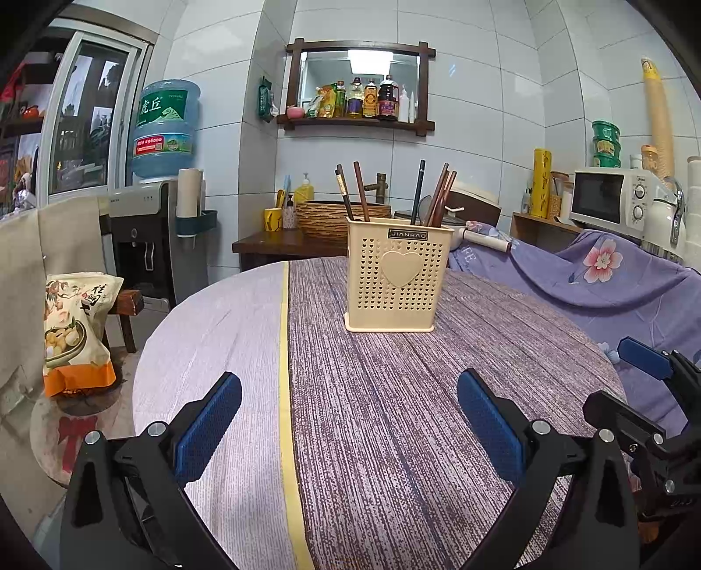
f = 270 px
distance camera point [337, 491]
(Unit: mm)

155 millimeters

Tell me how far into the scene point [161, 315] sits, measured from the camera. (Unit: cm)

80.9 centimeters

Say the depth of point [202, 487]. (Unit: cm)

13.7 centimeters

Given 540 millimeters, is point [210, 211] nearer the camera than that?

no

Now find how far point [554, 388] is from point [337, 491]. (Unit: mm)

285 millimeters

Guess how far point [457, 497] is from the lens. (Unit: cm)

14.5 centimeters

